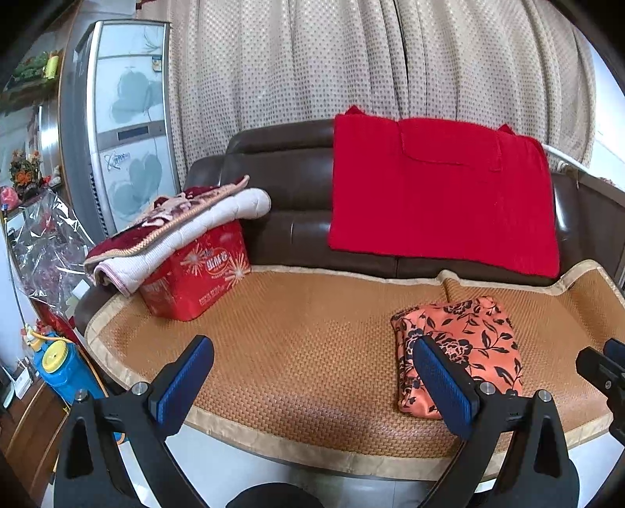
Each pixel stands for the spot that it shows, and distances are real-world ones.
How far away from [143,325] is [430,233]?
3.057 ft

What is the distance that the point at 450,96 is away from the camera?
32.57 inches

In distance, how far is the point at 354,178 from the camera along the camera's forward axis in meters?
0.754

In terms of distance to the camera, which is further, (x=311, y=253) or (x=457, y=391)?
(x=311, y=253)

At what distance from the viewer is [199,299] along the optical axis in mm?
599

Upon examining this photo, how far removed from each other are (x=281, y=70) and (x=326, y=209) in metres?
0.711

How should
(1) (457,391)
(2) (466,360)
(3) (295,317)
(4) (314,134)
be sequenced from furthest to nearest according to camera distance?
(4) (314,134) → (3) (295,317) → (2) (466,360) → (1) (457,391)

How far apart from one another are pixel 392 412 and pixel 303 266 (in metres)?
0.558

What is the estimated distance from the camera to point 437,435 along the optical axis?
0.954 feet

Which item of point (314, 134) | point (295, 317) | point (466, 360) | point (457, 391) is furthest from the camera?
point (314, 134)

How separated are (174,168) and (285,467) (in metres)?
1.427

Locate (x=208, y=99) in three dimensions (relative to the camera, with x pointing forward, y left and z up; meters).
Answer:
(0.883, 0.502, 0.805)

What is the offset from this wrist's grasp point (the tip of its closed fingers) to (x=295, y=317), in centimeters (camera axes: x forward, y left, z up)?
(46.1, 4.1, -9.5)

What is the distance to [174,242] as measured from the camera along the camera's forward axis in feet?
1.486

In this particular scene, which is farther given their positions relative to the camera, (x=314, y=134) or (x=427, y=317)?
(x=314, y=134)

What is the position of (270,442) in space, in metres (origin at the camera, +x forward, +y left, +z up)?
(0.347, 0.074, -0.321)

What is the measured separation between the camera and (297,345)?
51.5 centimetres

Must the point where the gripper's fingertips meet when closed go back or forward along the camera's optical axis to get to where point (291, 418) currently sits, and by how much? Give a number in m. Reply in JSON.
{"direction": "forward", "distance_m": 0.238}

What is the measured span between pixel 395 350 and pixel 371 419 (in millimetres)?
169

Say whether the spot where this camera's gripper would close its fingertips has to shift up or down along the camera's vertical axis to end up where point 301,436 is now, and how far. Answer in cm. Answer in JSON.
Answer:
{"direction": "down", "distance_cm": 26.3}

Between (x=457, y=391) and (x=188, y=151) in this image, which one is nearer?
(x=457, y=391)

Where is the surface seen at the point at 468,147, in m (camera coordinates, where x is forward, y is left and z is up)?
(0.619, -0.535, 0.404)

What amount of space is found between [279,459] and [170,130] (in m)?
1.433

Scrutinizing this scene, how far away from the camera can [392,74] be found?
82.6 cm

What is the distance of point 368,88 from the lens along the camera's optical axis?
864 millimetres

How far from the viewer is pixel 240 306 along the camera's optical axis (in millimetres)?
639

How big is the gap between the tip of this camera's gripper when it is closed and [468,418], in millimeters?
93
